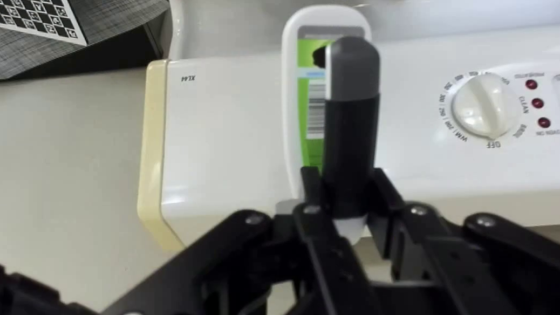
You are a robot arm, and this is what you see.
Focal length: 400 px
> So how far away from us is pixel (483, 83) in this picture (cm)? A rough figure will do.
32 cm
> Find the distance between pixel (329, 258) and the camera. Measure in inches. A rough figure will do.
4 in
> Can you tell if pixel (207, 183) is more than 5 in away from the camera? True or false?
true
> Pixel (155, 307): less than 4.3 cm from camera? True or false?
false
